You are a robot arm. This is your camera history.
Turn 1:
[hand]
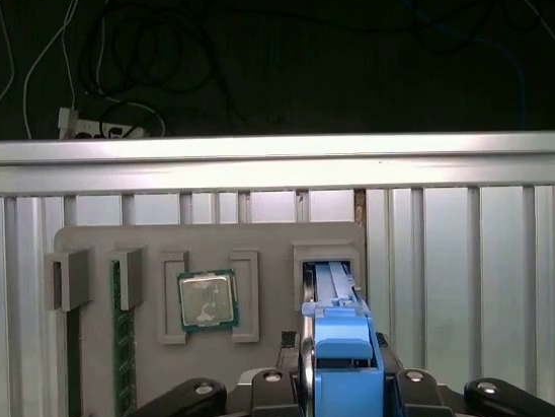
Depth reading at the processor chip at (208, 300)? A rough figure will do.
I'd say 256 millimetres.

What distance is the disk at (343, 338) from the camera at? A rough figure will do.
124 millimetres.

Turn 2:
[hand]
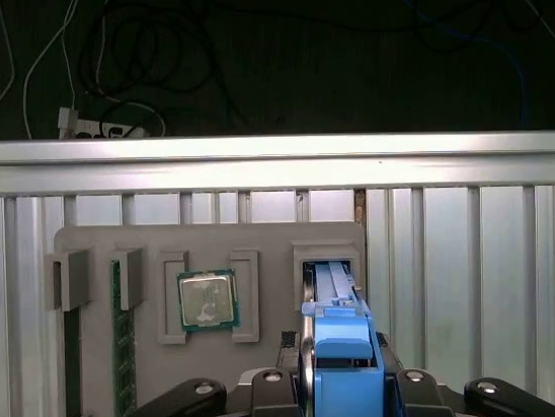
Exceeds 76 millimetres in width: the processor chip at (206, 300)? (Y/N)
N

